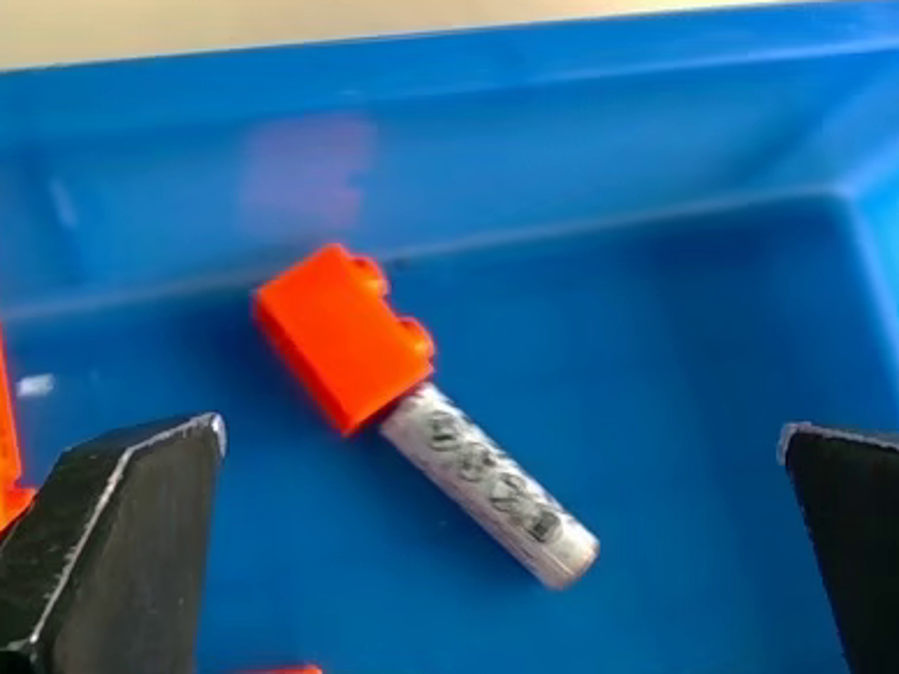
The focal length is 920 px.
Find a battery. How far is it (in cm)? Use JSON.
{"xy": [490, 487], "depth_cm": 16.8}
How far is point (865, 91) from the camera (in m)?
0.161
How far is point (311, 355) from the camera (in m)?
0.161
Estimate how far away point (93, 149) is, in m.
0.127
